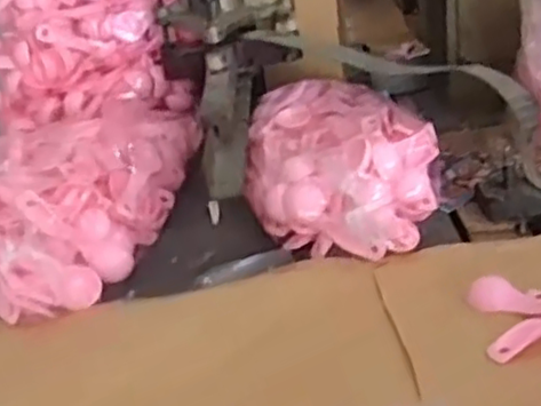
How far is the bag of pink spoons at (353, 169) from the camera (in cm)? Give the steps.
Edges: (248, 154), (438, 154)
Real size ~ 18.8 cm
Size in the image = 438 - 248 = 190 px
Focal length ~ 760 px
Distance from the camera = focal length * real size / size in the image = 760 * 18.8 / 190 = 75.2 cm
